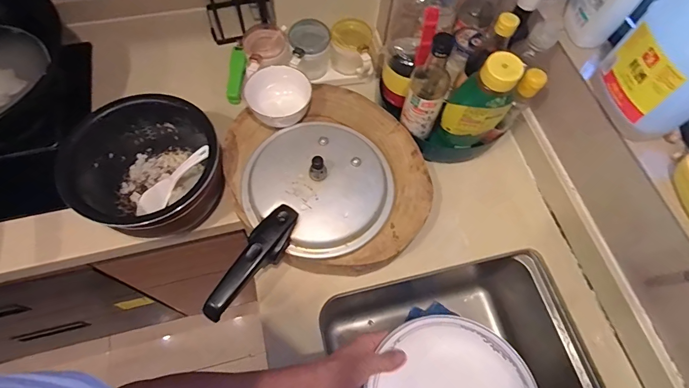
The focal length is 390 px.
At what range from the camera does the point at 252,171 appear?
619 millimetres

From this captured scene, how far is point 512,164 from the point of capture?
77.0cm

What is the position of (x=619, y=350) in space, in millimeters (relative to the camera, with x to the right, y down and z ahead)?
(457, 261, 641)

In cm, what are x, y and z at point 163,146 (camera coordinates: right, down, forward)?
(-33.5, -8.8, 71.3)

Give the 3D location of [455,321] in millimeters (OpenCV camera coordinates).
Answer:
(144, 165, 500)

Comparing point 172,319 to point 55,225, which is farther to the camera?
point 172,319

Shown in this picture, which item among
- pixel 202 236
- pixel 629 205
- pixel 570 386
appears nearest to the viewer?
pixel 629 205

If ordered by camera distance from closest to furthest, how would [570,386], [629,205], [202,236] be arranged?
[629,205] → [202,236] → [570,386]

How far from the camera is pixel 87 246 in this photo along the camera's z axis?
0.651m

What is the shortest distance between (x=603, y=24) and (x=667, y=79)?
0.536 feet

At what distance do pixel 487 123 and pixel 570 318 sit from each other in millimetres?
370

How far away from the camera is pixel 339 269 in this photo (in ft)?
1.966

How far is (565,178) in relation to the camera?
2.274ft

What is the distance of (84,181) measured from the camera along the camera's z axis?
0.644 meters

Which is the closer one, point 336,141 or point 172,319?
point 336,141

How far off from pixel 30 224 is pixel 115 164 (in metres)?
0.172

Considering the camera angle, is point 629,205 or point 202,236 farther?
point 202,236

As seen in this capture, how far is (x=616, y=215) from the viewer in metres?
0.630

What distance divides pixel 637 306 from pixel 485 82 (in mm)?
432

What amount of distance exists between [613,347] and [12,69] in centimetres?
113.2

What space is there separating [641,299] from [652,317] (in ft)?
0.094

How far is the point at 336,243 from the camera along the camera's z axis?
58.0 centimetres

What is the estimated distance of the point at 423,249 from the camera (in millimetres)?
698
